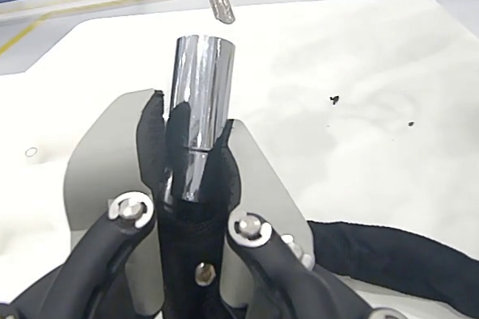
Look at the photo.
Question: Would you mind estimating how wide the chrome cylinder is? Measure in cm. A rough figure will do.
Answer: 2

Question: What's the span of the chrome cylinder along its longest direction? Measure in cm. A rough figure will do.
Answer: 5

